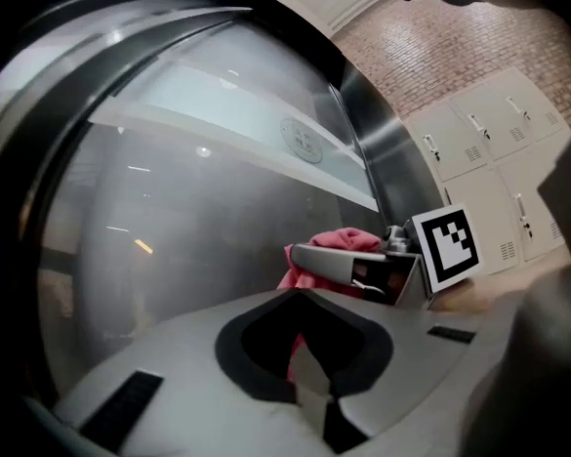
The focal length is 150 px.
(1) The spot at pixel [202, 148] is how far from the spot at pixel [309, 162]?
A. 436 millimeters B. 210 millimeters C. 102 millimeters D. 904 millimeters
Solution: B
(2) Along the viewing direction, how far away is the spot at pixel [309, 162]?
A. 166 millimeters B. 290 millimeters
Solution: B
(3) Would you say the spot at pixel [171, 243] lies more than 60 millimeters from where the camera is?
A. Yes B. No
Solution: A
(4) distance from camera to the spot at pixel [355, 172]?
A. 442 millimeters B. 123 millimeters C. 233 millimeters
Solution: A
(5) is the spot at pixel [391, 237] more distant from the lens than the spot at pixel [321, 157]
A. Yes B. No
Solution: B
(6) Camera distance of the spot at pixel [215, 151]?
A. 168 millimeters B. 292 millimeters C. 508 millimeters
Solution: A
(7) Straight-line distance, the spot at pixel [355, 172] to the spot at pixel [171, 243]?
A. 182 millimeters B. 512 millimeters C. 306 millimeters
Solution: B
